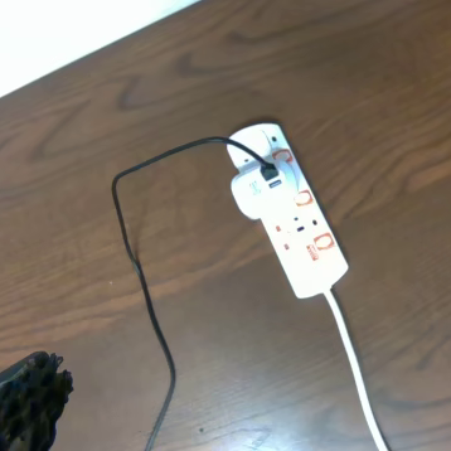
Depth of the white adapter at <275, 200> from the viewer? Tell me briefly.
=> I'd estimate 0.446 m.
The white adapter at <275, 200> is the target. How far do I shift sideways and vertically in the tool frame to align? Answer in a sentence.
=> It's 0.027 m right and 0.093 m down in the gripper's frame.
